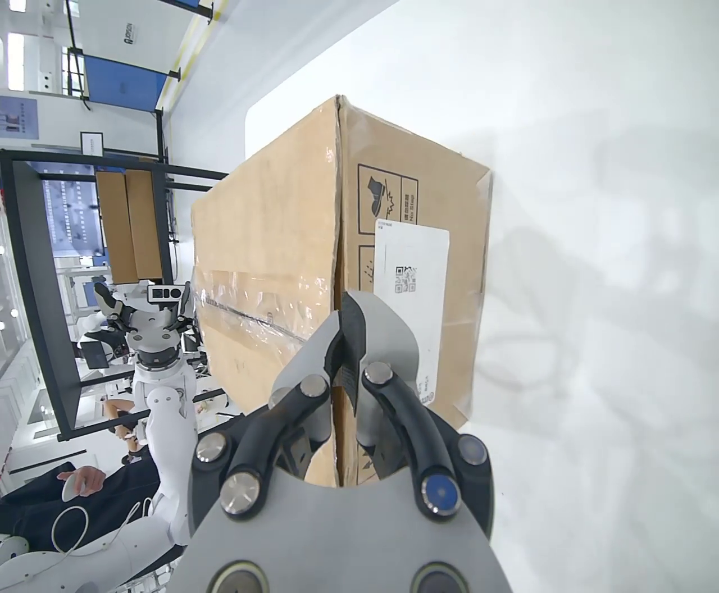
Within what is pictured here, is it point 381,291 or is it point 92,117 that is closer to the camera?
point 381,291

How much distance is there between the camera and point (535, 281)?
0.216m

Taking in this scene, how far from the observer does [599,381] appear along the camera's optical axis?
191 mm

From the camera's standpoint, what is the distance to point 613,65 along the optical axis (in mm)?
159

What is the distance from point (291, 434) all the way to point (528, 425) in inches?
9.67

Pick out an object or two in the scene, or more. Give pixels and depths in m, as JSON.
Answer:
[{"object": "box", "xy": [270, 235], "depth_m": 0.187}]

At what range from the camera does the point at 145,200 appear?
70.7 cm

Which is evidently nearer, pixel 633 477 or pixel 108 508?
pixel 633 477

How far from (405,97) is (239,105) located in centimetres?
185.1

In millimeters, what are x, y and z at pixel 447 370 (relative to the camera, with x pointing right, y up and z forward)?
(78, -68, 234)

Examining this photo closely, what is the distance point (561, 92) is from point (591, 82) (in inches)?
0.72

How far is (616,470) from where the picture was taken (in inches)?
7.33

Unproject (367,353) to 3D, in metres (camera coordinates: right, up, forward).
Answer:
(0.004, -0.020, 0.088)

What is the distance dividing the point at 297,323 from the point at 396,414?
11.5cm

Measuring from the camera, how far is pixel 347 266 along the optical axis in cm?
15.2

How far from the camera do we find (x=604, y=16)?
0.511 ft

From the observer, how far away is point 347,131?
13.9cm

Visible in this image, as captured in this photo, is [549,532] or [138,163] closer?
[549,532]
